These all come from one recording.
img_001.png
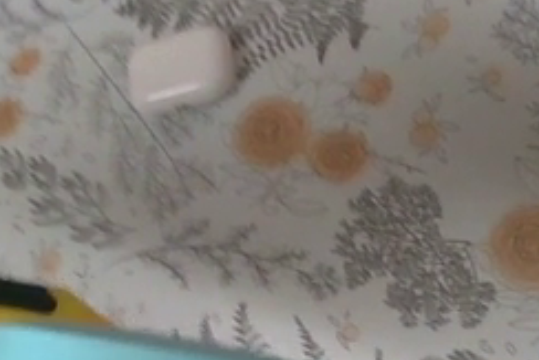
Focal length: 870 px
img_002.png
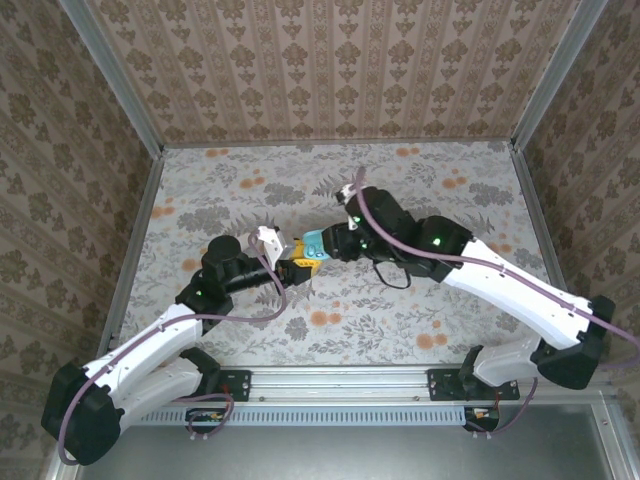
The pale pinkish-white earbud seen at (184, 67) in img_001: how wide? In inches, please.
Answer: 1.6
